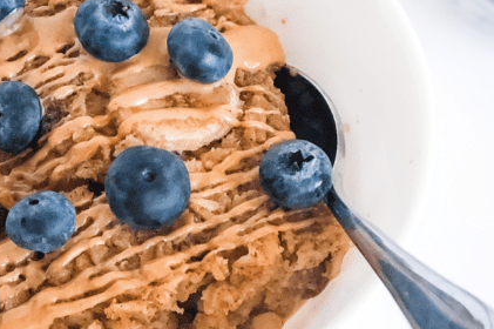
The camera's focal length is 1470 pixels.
Let me know the depth of the spoon handle. A rough figure will do.

Roughly 280 mm.

From where this photo was taken, how far away is the blueberry @ column 148, row 187? A rough figure will do.

Its depth is about 293 mm.

For this image, is pixel column 130, row 187 less than 140 mm away from the camera?

No

What's the distance to pixel column 191, row 190 from the camera position? A rough figure will do.

Estimated at 304 mm.

In this photo, does pixel column 448, row 109 lie less than 210 mm from the point the shot was taken from?

No

How much is the distance from the blueberry @ column 148, row 187 to pixel column 129, row 131? A rough figure will do.

I'd say 18 mm.

Tell me how far into the scene pixel column 129, row 131 sits, measured from the camera. A rough figure will do.

It's roughly 308 mm from the lens.

